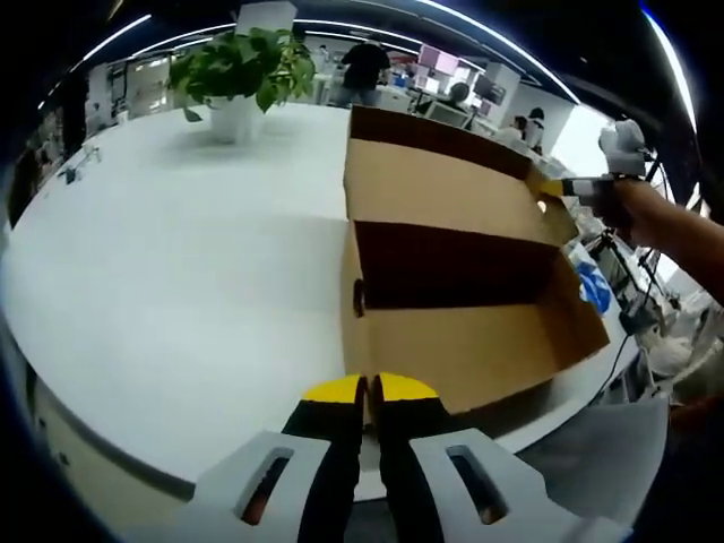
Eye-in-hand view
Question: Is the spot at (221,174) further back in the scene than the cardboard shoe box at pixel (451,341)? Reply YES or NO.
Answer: YES

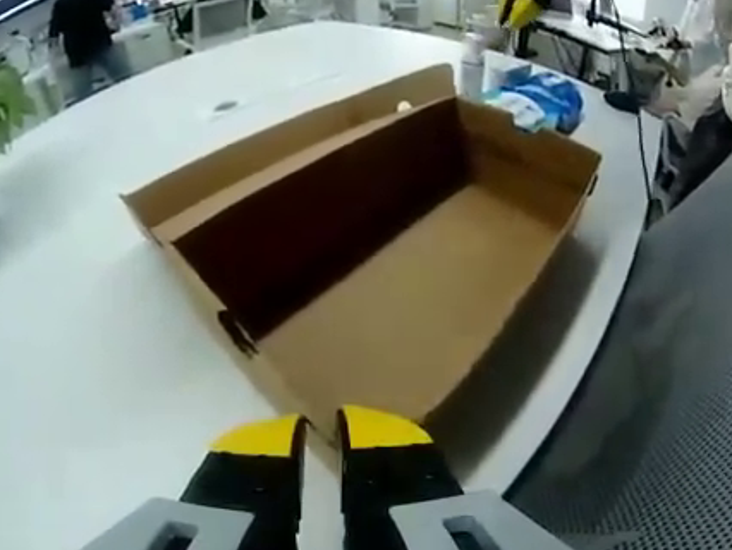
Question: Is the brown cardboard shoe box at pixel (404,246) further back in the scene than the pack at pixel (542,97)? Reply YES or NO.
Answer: NO

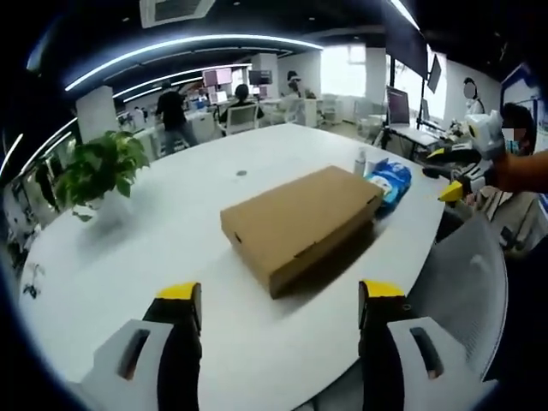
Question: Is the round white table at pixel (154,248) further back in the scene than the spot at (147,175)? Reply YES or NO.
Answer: NO

